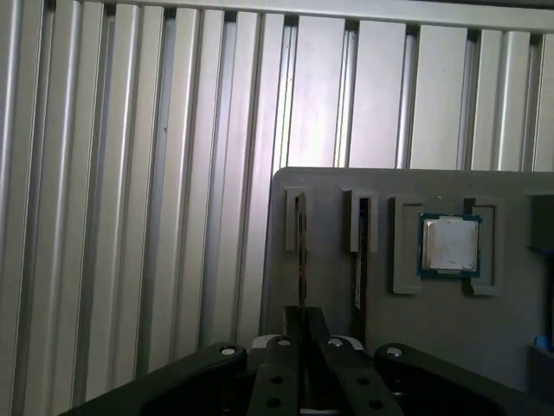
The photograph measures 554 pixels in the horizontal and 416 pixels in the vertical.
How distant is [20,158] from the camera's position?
0.223m

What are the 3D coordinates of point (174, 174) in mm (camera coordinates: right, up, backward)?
(-67, 24, -221)

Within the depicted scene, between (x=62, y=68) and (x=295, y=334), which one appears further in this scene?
(x=62, y=68)

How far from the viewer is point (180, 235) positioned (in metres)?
0.221

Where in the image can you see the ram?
[300, 251]

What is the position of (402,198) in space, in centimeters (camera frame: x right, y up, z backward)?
(7.4, 0.8, -20.1)

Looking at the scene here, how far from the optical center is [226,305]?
0.220 m

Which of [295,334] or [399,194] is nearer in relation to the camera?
[295,334]

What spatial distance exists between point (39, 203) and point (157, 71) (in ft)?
0.382

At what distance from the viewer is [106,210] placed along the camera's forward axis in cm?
22.2

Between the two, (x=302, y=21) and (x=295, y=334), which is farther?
(x=302, y=21)

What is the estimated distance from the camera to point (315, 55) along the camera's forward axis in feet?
0.719

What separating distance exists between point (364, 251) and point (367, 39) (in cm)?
13.6

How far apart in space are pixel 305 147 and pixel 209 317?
0.125 meters

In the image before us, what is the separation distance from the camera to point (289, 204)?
7.97 inches

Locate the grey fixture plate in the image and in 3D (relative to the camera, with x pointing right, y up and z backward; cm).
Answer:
(329, 187), at (3.2, 1.5, -21.2)

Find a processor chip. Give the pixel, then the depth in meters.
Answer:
(450, 244), 0.198 meters

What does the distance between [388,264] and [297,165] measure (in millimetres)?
83

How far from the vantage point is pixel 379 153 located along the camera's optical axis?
217 mm

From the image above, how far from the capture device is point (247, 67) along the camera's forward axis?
0.220 meters
